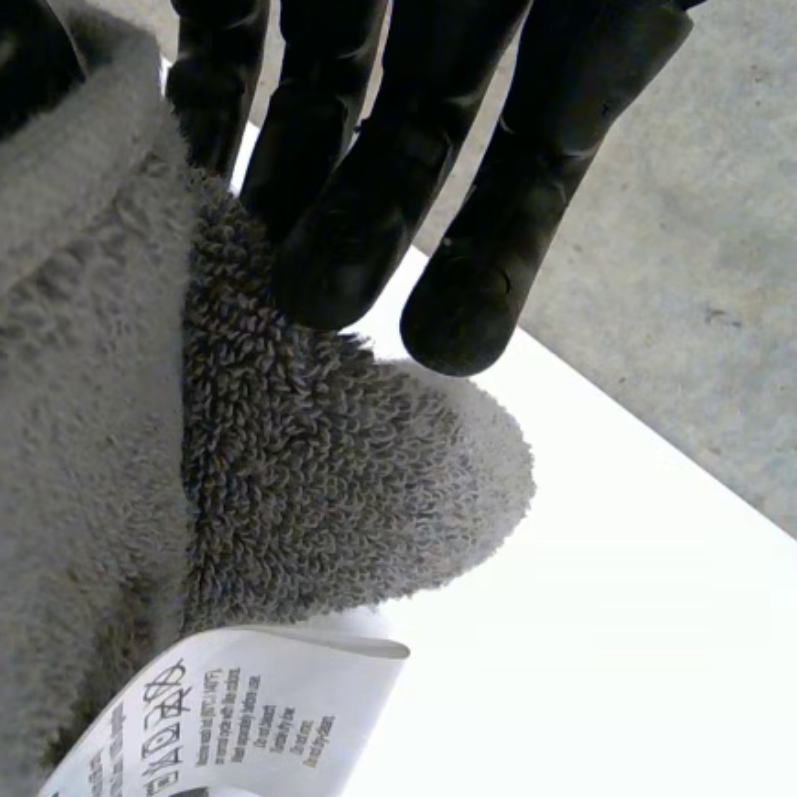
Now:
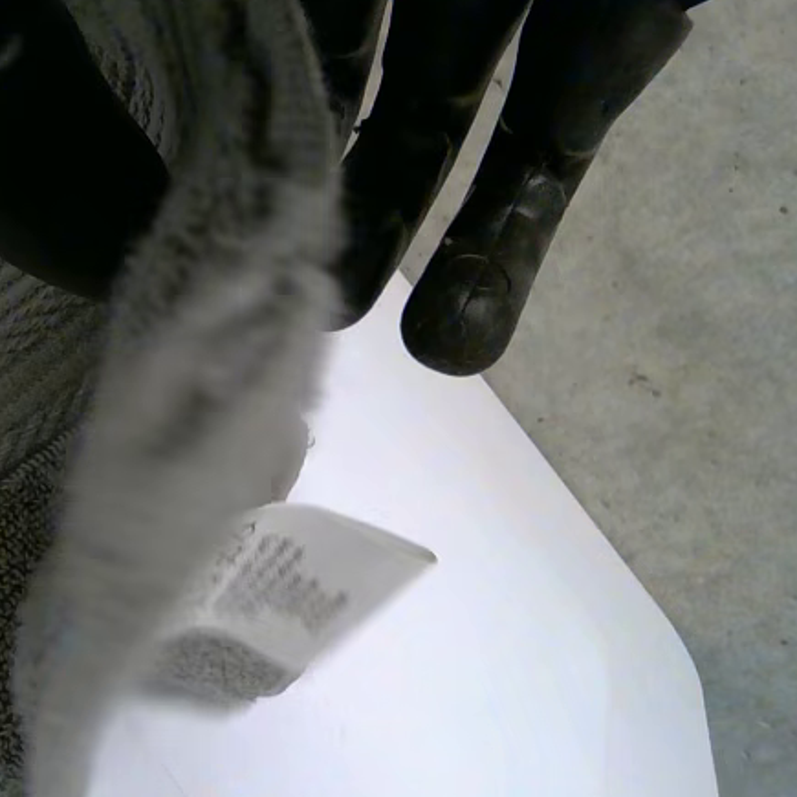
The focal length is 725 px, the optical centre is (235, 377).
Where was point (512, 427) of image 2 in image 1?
[595, 394]
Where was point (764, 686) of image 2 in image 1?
out of view
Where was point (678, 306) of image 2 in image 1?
[736, 231]
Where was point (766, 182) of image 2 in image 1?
[793, 85]
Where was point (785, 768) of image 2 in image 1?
out of view
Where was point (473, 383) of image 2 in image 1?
[544, 359]
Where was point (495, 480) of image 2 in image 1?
[592, 447]
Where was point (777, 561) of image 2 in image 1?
out of view
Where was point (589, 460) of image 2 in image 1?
[685, 410]
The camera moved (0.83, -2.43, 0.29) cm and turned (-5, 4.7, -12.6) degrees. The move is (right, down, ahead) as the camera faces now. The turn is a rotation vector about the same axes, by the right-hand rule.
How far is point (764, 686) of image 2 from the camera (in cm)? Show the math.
In image 1: out of view, so can't triangulate
Depth ≈ 62.6 cm
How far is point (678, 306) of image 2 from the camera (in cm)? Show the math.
In image 1: (736, 231)
Lens distortion: small
Without the rotation = (736, 231) rotated by (5, -4.7, 12.6) degrees = (685, 277)
Parallax in y = 277 - 306 = -29 px
Pixels from centre = 277 - 377 = -100 px
Depth = (focal length · move down - pixels from centre · move ahead) / parallax = (725 · (-2.43) - (-100) · 0.29) / (-29) = (-1761.75 - (-29)) / (-29) = -1732.75 / (-29) = 59.8 cm
